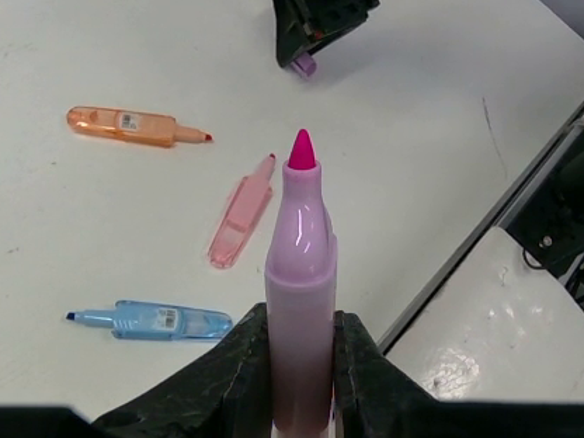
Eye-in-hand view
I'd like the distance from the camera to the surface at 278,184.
Roughly 48.4 centimeters from the viewpoint.
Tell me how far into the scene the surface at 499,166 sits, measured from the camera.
Looks like 56.1 centimeters.
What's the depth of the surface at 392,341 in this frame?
Approximately 45.1 centimeters.
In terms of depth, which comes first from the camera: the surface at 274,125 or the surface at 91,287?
The closer one is the surface at 91,287.
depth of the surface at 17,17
About 49.6 centimeters.
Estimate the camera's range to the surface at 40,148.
I'd estimate 44.7 centimeters.
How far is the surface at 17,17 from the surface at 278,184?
Straight line: 26.5 centimeters.
